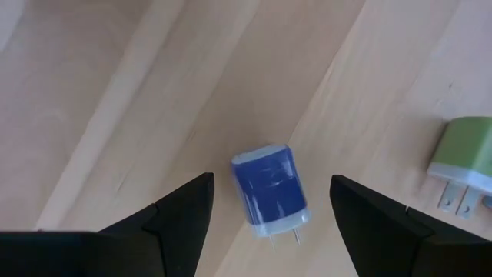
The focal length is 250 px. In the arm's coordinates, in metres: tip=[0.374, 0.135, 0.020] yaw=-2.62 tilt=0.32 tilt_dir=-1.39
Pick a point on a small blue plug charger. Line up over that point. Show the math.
Small blue plug charger: at (270, 189)
Spot straight below the gripper: (271, 184)
Offset right in the picture ≈ -0.002 m
Offset up in the picture ≈ -0.001 m
Picture right, in the arm's axes = (cos(yaw), sin(yaw)) = (cos(-2.62), sin(-2.62)) = (-0.867, -0.498)
Picture up, in the arm's axes = (-sin(yaw), cos(yaw)) = (0.498, -0.867)
Move = offset right * picture right + offset up * picture up = -0.002 * (-0.867, -0.498) + (-0.001) * (0.498, -0.867) = (0.001, 0.002) m
New position = tip + move = (0.374, 0.135) + (0.001, 0.002) = (0.375, 0.137) m
Distance to move = sqrt(0.001^2 + 0.002^2) = 0.002 m
Lined up before the move (within 0.02 m)? 0.002 < 0.02, so yes
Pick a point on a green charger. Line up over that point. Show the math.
Green charger: at (464, 160)
Spot straight below the gripper: (271, 184)
Offset right in the picture ≈ 0.098 m
Offset up in the picture ≈ 0.008 m
Picture right, in the arm's axes = (cos(yaw), sin(yaw)) = (cos(-2.62), sin(-2.62)) = (-0.867, -0.498)
Picture up, in the arm's axes = (-sin(yaw), cos(yaw)) = (0.498, -0.867)
Move = offset right * picture right + offset up * picture up = 0.098 * (-0.867, -0.498) + 0.008 * (0.498, -0.867) = (-0.081, -0.056) m
New position = tip + move = (0.374, 0.135) + (-0.081, -0.056) = (0.293, 0.079) m
Distance to move = sqrt((-0.081)^2 + (-0.056)^2) = 0.098 m
Lined up before the move (within 0.02 m)? 0.098 >= 0.02, so no
